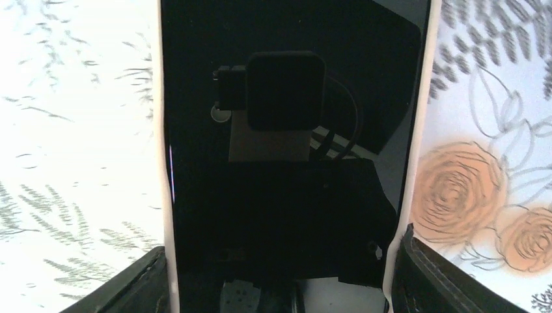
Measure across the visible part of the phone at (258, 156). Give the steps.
True size ≈ 8.1 cm
Opposite edges: (158, 156), (416, 156)
Size in the image = 416 − 158 = 258 px
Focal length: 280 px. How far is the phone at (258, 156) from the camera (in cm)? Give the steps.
Depth = focal length × true size / size in the image = 280 × 8.1 / 258 = 8.8 cm
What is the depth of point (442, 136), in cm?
9.6
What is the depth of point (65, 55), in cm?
8.2
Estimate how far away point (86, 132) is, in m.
0.09
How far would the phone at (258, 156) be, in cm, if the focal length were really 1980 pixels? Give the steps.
Depth = focal length × true size / size in the image = 1980 × 8.1 / 258 = 62.2 cm
